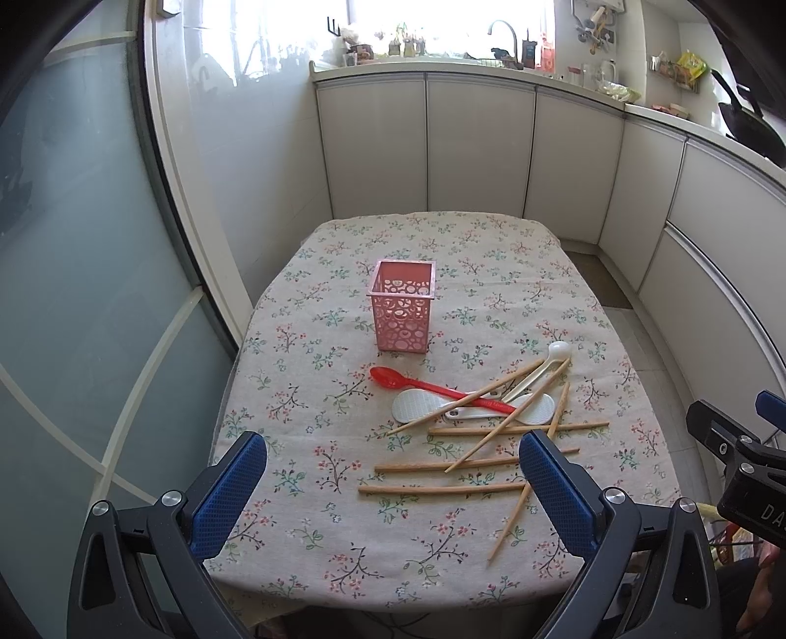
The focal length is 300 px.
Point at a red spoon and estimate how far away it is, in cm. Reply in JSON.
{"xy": [393, 379], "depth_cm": 37.8}
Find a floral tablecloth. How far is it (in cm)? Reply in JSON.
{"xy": [344, 305], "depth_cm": 49.1}
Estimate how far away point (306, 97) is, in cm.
75.4
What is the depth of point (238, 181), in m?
0.540
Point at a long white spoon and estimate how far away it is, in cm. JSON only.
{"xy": [558, 351], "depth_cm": 39.6}
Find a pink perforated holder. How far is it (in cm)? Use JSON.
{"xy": [403, 307], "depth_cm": 36.1}
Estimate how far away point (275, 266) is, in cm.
78.1
